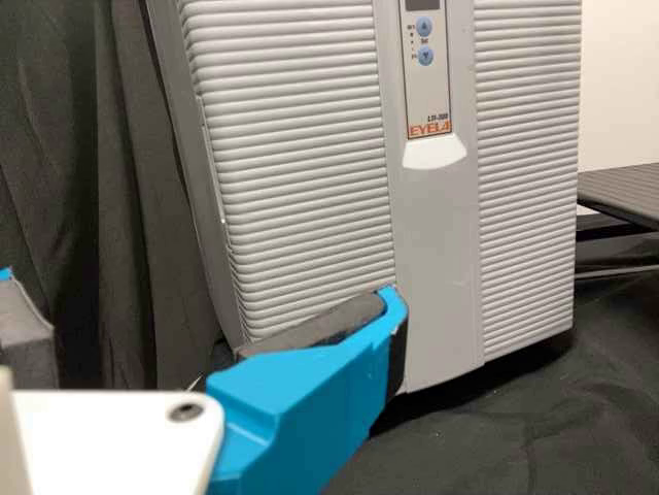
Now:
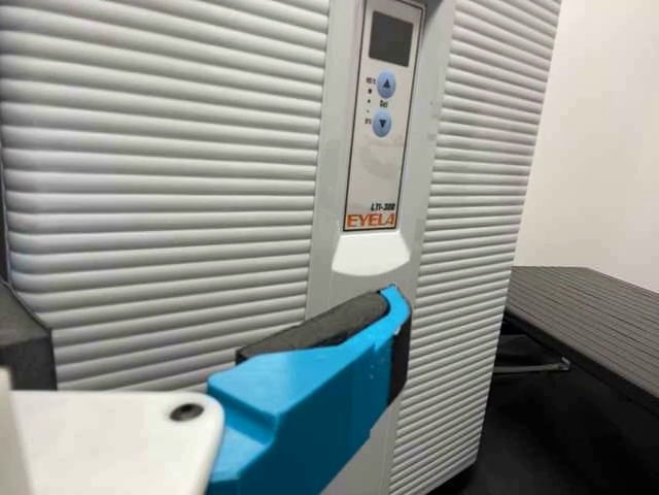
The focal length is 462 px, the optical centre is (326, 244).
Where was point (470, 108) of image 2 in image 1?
[503, 27]
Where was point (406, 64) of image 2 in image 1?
[437, 7]
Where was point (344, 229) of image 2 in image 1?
[408, 138]
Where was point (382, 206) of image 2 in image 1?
[437, 117]
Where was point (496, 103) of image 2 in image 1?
[529, 17]
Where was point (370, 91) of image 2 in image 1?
[411, 34]
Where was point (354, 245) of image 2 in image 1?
[418, 149]
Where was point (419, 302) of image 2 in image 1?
[484, 188]
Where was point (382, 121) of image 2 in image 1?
[425, 53]
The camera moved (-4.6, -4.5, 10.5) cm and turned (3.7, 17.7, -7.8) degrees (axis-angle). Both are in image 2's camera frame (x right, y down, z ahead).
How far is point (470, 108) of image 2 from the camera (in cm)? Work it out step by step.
In image 1: (503, 27)
Lens distortion: small
With the camera's turn undone = (503, 27) rotated by (-3.7, -17.7, 7.8) degrees = (373, 90)
Disparity in x = 373 − 470 = -97 px
Pixels from centre = 373 − 326 = 47 px
Depth = (focal length × move right − pixels from centre × move ahead) ÷ disparity = (462 × (-4.6) − 47 × 10.5) ÷ (-97) = (-2125.2 − 493.5) ÷ (-97) = -2618.7 ÷ (-97) = 27.0 cm
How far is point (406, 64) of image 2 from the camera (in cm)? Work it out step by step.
In image 1: (437, 7)
Lens distortion: small
With the camera's turn undone = (437, 7) rotated by (-3.7, -17.7, 7.8) degrees = (319, 57)
Disparity in x = 319 − 406 = -87 px
Pixels from centre = 319 − 326 = -7 px
Depth = (focal length × move right − pixels from centre × move ahead) ÷ disparity = (462 × (-4.6) − (-7) × 10.5) ÷ (-87) = (-2125.2 − (-73.5)) ÷ (-87) = -2051.7 ÷ (-87) = 23.6 cm
